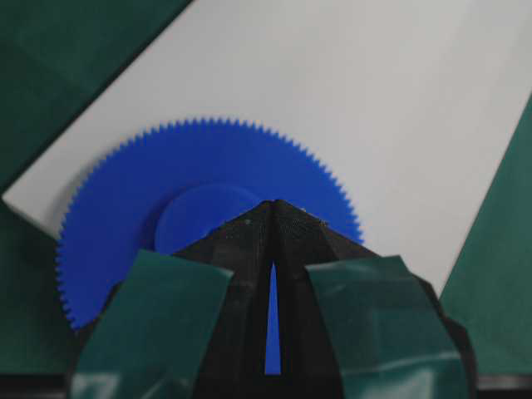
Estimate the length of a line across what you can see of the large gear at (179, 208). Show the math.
True span ≈ 14.0 cm
Edge pixels: (59, 245), (323, 165)
Span in the image = √((323 - 59)² + (245 - 165)²) = 276 px
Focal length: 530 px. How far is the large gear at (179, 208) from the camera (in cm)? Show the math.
Depth = focal length × true span / span in the image = 530 × 14.0 / 276 = 26.9 cm
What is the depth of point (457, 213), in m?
0.313
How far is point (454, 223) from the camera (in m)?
0.310
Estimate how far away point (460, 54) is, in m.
0.366
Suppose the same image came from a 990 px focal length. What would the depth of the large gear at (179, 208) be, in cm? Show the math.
Depth = focal length × true span / span in the image = 990 × 14.0 / 276 = 50.2 cm
